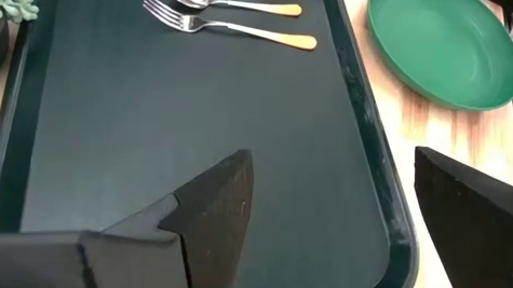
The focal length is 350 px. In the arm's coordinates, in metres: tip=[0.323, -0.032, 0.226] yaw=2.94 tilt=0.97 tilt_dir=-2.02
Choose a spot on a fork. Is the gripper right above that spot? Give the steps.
Fork: pixel (232, 27)
Spot straight below the gripper: (220, 266)
Offset right in the picture ≈ -0.020 m, ignoring height (the point only appears right of the landing spot because of the viewpoint)
Offset up in the picture ≈ 0.261 m
Picture right, in the arm's axes = (cos(yaw), sin(yaw)) = (cos(2.94), sin(2.94)) = (-0.980, 0.200)
Picture up, in the arm's axes = (-sin(yaw), cos(yaw)) = (-0.200, -0.980)
Move = offset right × picture right + offset up × picture up = -0.020 × (-0.980, 0.200) + 0.261 × (-0.200, -0.980) = (-0.033, -0.260) m
Goal = tip + move = (0.323, -0.032) + (-0.033, -0.260) = (0.290, -0.292) m
Distance to move = √((-0.033)² + (-0.260)²) = 0.262 m
Lined up (within 0.02 m)? 0.262 ≥ 0.02, so no
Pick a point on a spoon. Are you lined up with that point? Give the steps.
Spoon: pixel (227, 2)
Spot straight below the gripper: (220, 266)
Offset right in the picture ≈ -0.031 m
Offset up in the picture ≈ 0.303 m
Picture right, in the arm's axes = (cos(yaw), sin(yaw)) = (cos(2.94), sin(2.94)) = (-0.980, 0.200)
Picture up, in the arm's axes = (-sin(yaw), cos(yaw)) = (-0.200, -0.980)
Move = offset right × picture right + offset up × picture up = -0.031 × (-0.980, 0.200) + 0.303 × (-0.200, -0.980) = (-0.030, -0.303) m
Goal = tip + move = (0.323, -0.032) + (-0.030, -0.303) = (0.293, -0.335) m
Distance to move = √((-0.030)² + (-0.303)²) = 0.304 m
Lined up (within 0.02 m)? 0.304 ≥ 0.02, so no
